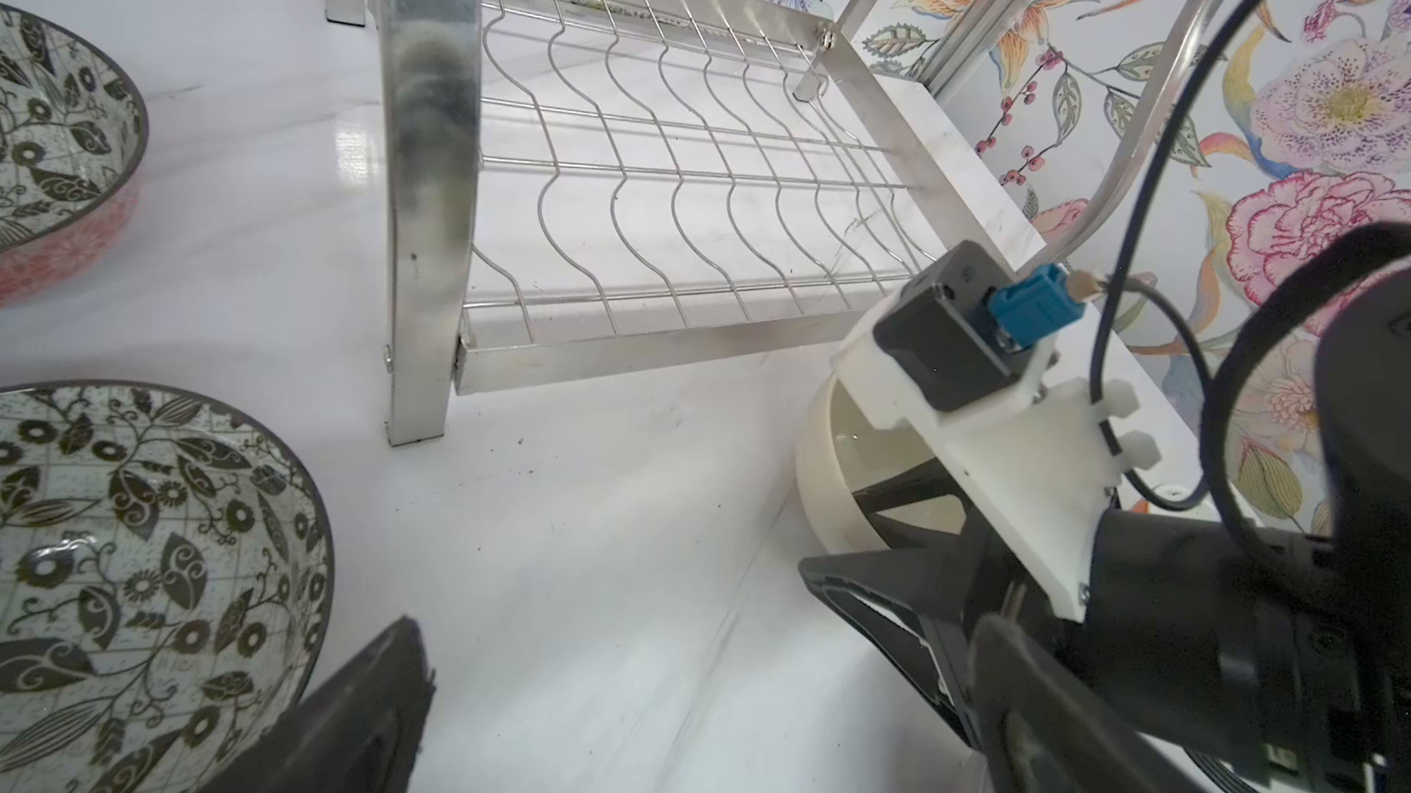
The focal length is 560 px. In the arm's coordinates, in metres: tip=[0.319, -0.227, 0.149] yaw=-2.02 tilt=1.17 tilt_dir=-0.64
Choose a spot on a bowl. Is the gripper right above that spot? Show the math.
Bowl: pixel (128, 566)
Spot straight below the gripper: (528, 732)
Error right in the picture ≈ -0.127 m
Error up in the picture ≈ 0.034 m
Picture right, in the arm's axes = (cos(yaw), sin(yaw)) = (cos(-2.02), sin(-2.02)) = (-0.434, -0.901)
Picture up, in the arm's axes = (-sin(yaw), cos(yaw)) = (0.901, -0.434)
Move = error right × picture right + error up × picture up = -0.127 × (-0.434, -0.901) + 0.034 × (0.901, -0.434) = (0.086, 0.100) m
New position = tip + move = (0.319, -0.227) + (0.086, 0.100) = (0.405, -0.127) m
Distance to move = √(0.086² + 0.100²) = 0.132 m
Lined up (within 0.02 m)? 0.132 ≥ 0.02, so no
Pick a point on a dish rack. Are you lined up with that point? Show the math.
Dish rack: pixel (639, 213)
Spot straight below the gripper: (528, 732)
Error right in the picture ≈ 0.022 m
Error up in the picture ≈ 0.255 m
Picture right, in the arm's axes = (cos(yaw), sin(yaw)) = (cos(-2.02), sin(-2.02)) = (-0.434, -0.901)
Picture up, in the arm's axes = (-sin(yaw), cos(yaw)) = (0.901, -0.434)
Move = error right × picture right + error up × picture up = 0.022 × (-0.434, -0.901) + 0.255 × (0.901, -0.434) = (0.220, -0.130) m
New position = tip + move = (0.319, -0.227) + (0.220, -0.130) = (0.539, -0.357) m
Distance to move = √(0.220² + (-0.130)²) = 0.256 m
Lined up (within 0.02 m)? 0.256 ≥ 0.02, so no
